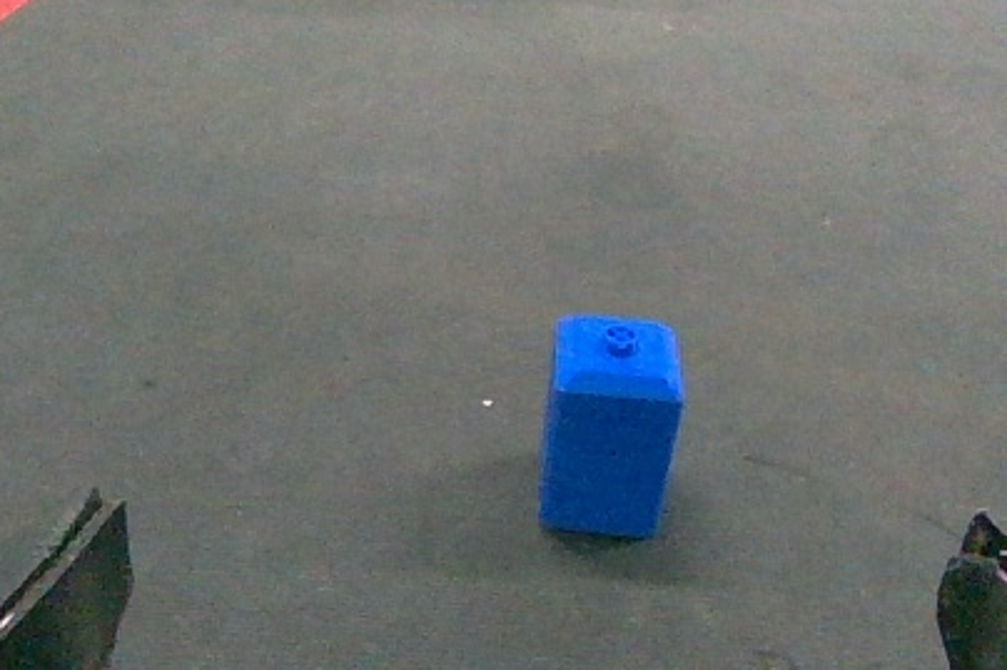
Operator: gripper aperture needed for the small dark-blue block? Answer in m.
Robot: 0.045 m
Operator: What does the small dark-blue block measure lengthwise? Answer in m.
Robot: 0.081 m
Operator: how far away is the small dark-blue block from the camera in this shot
Answer in m.
Robot: 0.344 m
